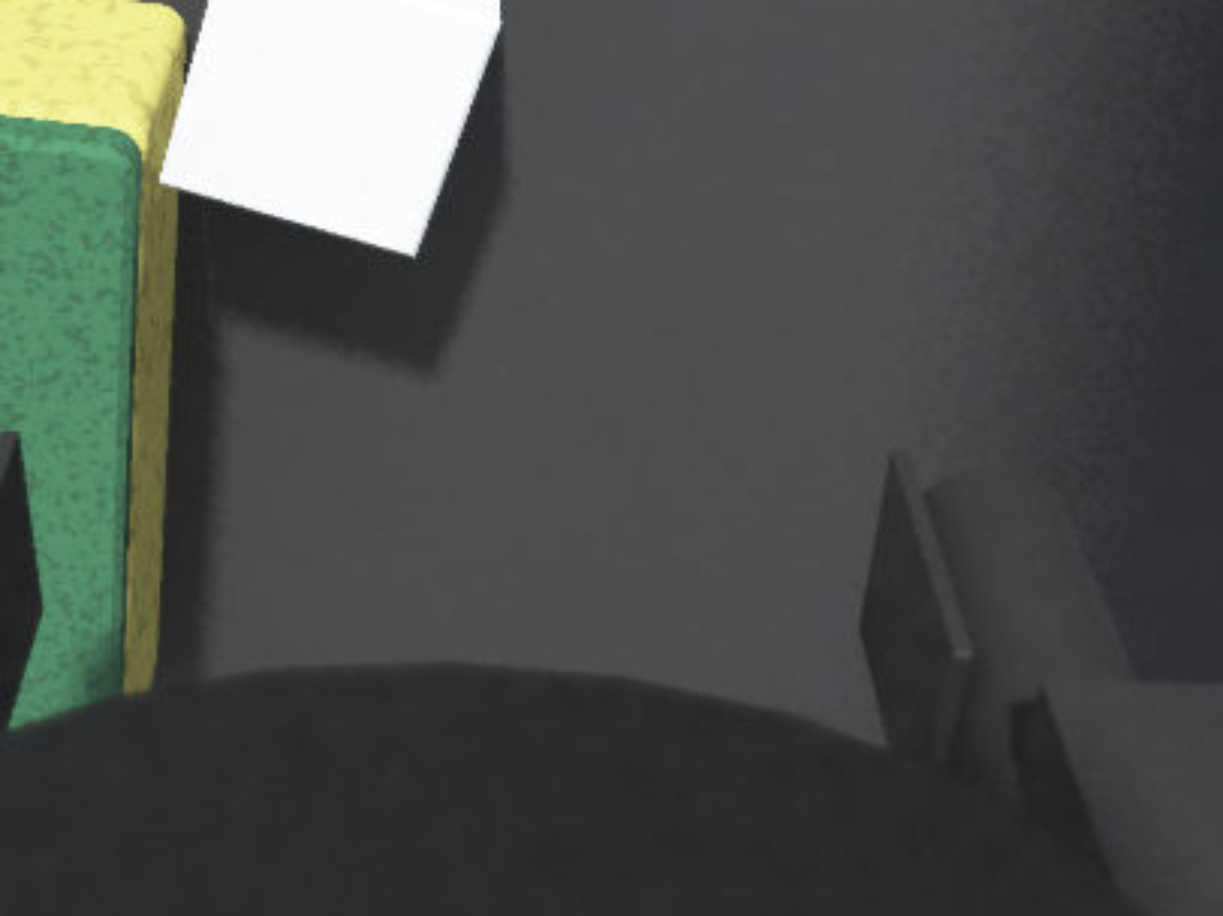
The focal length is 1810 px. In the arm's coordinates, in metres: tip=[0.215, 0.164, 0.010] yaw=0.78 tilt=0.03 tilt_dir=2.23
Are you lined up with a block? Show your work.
Block: at (335, 58)
Going straight down, the gripper lands at: (458, 66)
Error right in the picture ≈ -0.013 m
Error up in the picture ≈ 0.014 m
Picture right, in the arm's axes = (cos(yaw), sin(yaw)) = (cos(0.78), sin(0.78)) = (0.711, 0.703)
Picture up, in the arm's axes = (-sin(yaw), cos(yaw)) = (-0.703, 0.711)
Move = error right · picture right + error up · picture up = -0.013 · (0.711, 0.703) + 0.014 · (-0.703, 0.711) = (-0.019, 0.001) m
New position = tip + move = (0.215, 0.164) + (-0.019, 0.001) = (0.196, 0.165) m
Length of the move = √((-0.019)² + 0.001²) = 0.019 m
Lined up (within 0.02 m)? 0.019 < 0.02, so yes
